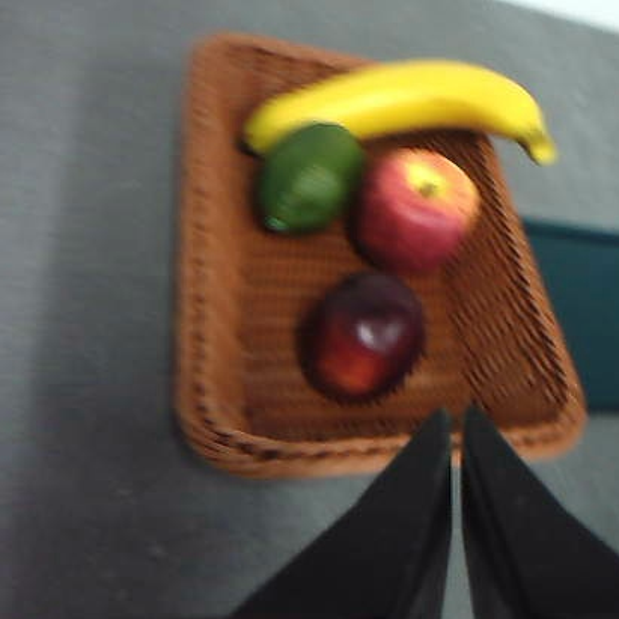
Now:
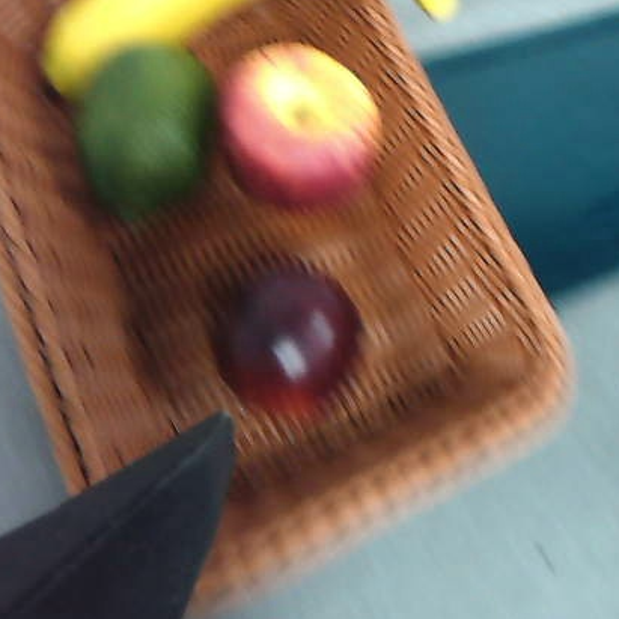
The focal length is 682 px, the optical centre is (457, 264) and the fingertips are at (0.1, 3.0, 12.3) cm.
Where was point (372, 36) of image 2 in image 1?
[483, 174]
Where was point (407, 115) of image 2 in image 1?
[494, 228]
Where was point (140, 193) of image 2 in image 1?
[294, 210]
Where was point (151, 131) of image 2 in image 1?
[319, 171]
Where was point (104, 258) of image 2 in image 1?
[244, 255]
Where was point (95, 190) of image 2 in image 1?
[260, 203]
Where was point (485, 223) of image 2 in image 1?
[540, 307]
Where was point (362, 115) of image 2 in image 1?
[469, 205]
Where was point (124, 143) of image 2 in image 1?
[298, 173]
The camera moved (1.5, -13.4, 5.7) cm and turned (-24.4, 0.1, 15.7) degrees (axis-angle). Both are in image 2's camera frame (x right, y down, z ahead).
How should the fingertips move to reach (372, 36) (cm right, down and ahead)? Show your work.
Same point in image 1: (483, 174)
Lens distortion: small
With the camera's turn undone = (483, 174) rotated by (24.4, -0.1, -15.7) degrees = (412, -161)
Parallax in y = -161 - 36 = -197 px
Pixels from centre = -161 - 264 = -425 px
Depth = (focal length × move down - pixels from centre × move ahead) / parallax = (682 × (-13.4) - (-425) × 5.7) / (-197) = (-9138.8 - (-2422.5)) / (-197) = -6716.3 / (-197) = 34.1 cm
Right of the camera = (x - centre x) × depth / focal length = (372 - 457) × 34.1 / 682 = -4.2 cm
Down from the camera = (y - centre y) × depth / focal length = (36 - 264) × 34.1 / 682 = -11.4 cm
Offset = (right, down, depth) - fingertips = (-4.2, -11.4, 34.1) - (0.1, 3.0, 12.3) = (-4.3, -14.4, 21.8) cm
Between the fingers? no
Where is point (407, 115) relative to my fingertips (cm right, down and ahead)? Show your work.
Same point in image 1: (494, 228)
Lens distortion: small
With the camera's turn undone = (494, 228) rotated by (24.4, -0.1, -15.7) degrees = (441, -96)
Parallax in y = -96 - 115 = -211 px
Pixels from centre = -96 - 264 = -360 px
Depth = (focal length × move down - pixels from centre × move ahead) / parallax = (682 × (-13.4) - (-360) × 5.7) / (-211) = (-9138.8 - (-2052)) / (-211) = -7086.8 / (-211) = 33.6 cm
Right of the camera = (x - centre x) × depth / focal length = (407 - 457) × 33.6 / 682 = -2.5 cm
Down from the camera = (y - centre y) × depth / focal length = (115 - 264) × 33.6 / 682 = -7.3 cm
Offset = (right, down, depth) - fingertips = (-2.5, -7.3, 33.6) - (0.1, 3.0, 12.3) = (-2.6, -10.3, 21.3) cm
Between the fingers? no
